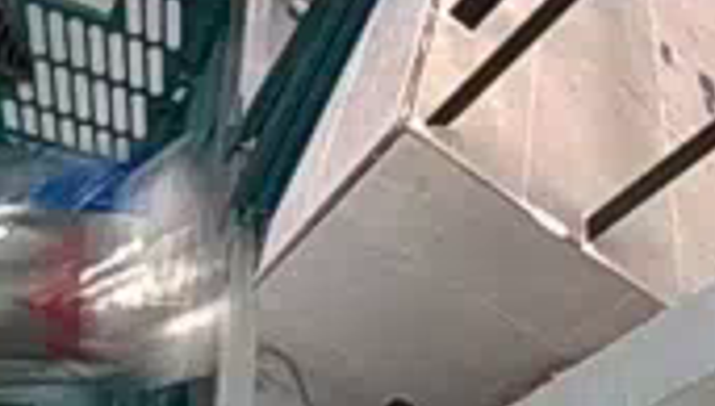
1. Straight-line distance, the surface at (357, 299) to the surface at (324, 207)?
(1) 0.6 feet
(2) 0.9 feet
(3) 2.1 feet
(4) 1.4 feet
1
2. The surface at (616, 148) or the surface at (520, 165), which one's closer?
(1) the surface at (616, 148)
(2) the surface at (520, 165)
2
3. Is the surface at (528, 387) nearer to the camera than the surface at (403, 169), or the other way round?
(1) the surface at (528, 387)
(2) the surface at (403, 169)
2
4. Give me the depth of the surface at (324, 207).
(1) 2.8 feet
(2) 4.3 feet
2
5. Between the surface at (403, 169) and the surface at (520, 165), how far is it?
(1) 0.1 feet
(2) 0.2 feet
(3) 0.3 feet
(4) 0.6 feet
4
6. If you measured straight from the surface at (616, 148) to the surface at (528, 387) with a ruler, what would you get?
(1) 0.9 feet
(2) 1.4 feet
2
